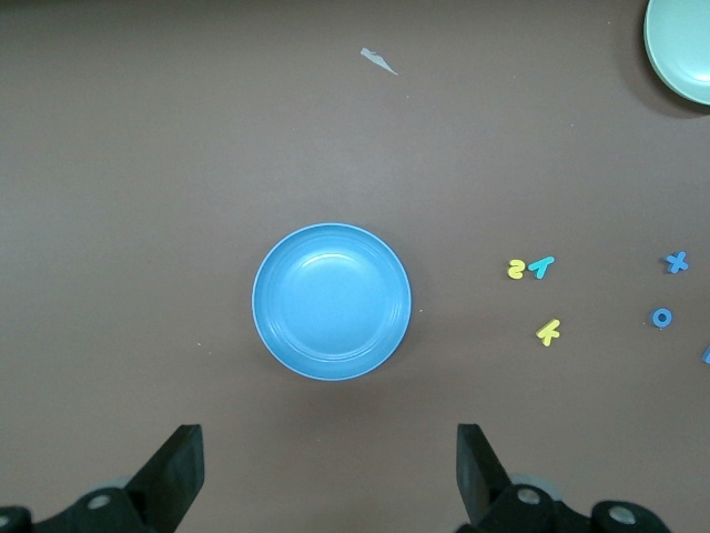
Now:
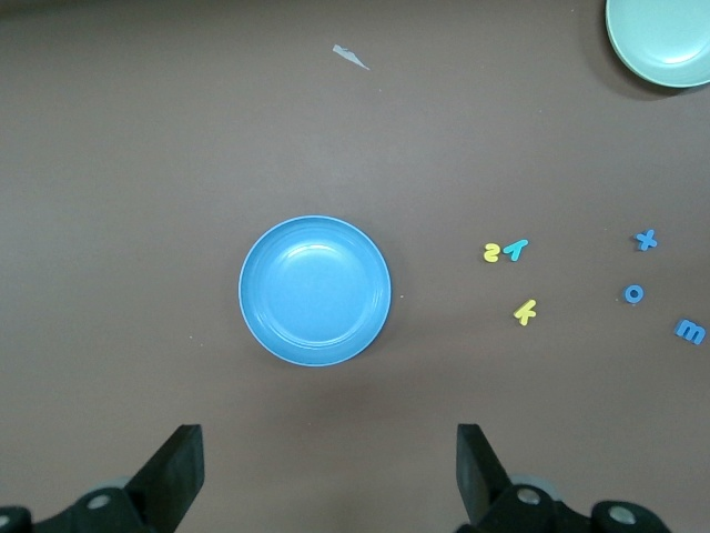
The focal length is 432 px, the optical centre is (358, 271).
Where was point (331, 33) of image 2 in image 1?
[358, 36]
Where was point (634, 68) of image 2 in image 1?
[671, 84]
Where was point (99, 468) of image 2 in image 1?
[96, 477]
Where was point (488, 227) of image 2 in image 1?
[514, 242]
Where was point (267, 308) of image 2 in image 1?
[281, 317]
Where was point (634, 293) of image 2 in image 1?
[661, 317]
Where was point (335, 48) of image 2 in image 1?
[363, 51]
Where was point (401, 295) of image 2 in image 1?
[420, 310]
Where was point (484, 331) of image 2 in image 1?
[505, 350]
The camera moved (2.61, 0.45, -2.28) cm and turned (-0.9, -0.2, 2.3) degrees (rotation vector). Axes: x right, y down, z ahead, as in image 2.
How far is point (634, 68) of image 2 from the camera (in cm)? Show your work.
In image 1: (671, 84)
Lens distortion: small
With the camera's turn undone = (671, 84) rotated by (0.9, 0.2, -2.3) degrees = (668, 63)
Shift in x = 668 - 634 = 34 px
Pixels from centre = 668 - 358 = 310 px
Depth = (focal length * move right - pixels from centre * move ahead) / shift = (432 * 2.61 - 310 * (-2.28)) / 34 = (1127.52 - (-706.8)) / 34 = 1834.32 / 34 = 54.0 cm
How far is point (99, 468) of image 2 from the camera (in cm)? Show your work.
In image 1: (96, 477)
Lens distortion: small
With the camera's turn undone = (96, 477) rotated by (0.9, 0.2, -2.3) degrees = (108, 479)
Shift in y = 479 - 468 = 11 px
Pixels from centre = 479 - 271 = 208 px
Depth = (focal length * move down - pixels from centre * move ahead) / shift = (432 * 0.45 - 208 * (-2.28)) / 11 = (194.4 - (-474.24)) / 11 = 668.64 / 11 = 60.8 cm
